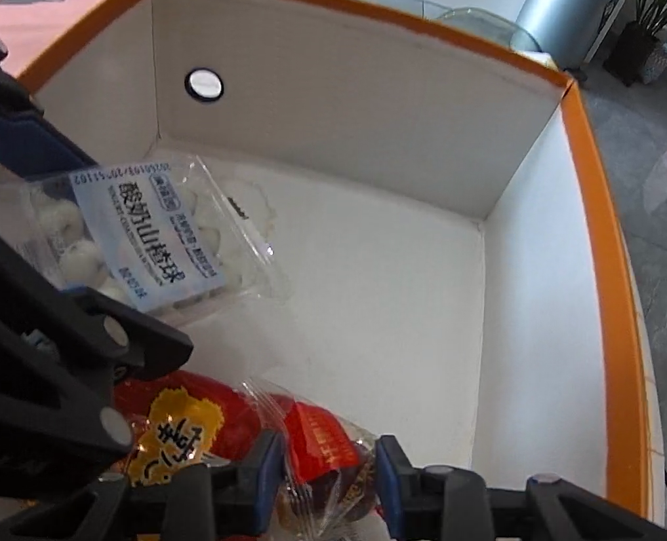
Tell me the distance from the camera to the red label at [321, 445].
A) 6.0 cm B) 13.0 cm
B

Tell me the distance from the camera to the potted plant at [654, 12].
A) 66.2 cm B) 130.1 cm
B

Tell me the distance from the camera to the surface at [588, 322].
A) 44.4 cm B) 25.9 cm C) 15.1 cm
C

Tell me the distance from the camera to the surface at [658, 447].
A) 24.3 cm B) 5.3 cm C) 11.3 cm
A

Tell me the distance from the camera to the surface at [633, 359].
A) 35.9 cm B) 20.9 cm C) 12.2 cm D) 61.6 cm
C

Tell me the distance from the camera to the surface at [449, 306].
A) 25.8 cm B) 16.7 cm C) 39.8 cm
A

